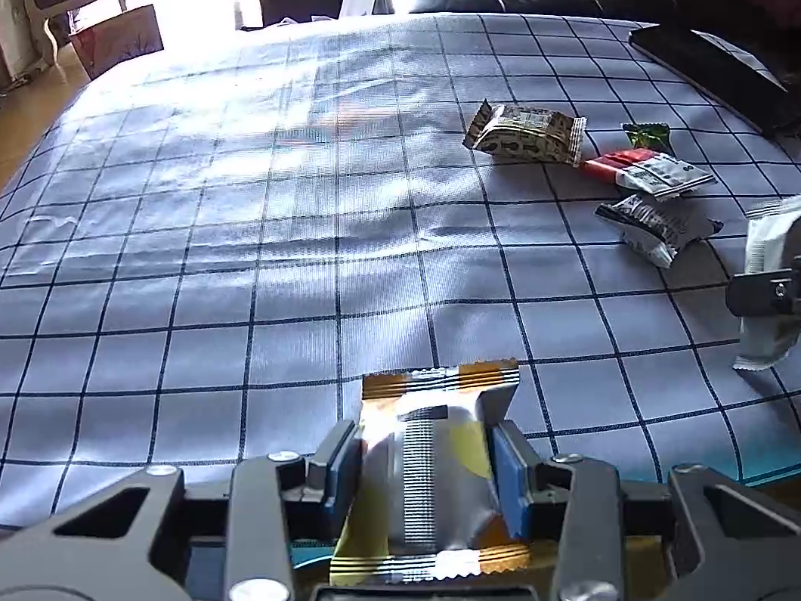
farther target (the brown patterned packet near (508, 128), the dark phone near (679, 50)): the dark phone
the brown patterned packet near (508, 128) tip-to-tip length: 7.0 centimeters
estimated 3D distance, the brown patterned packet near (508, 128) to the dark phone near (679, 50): 23.5 centimeters
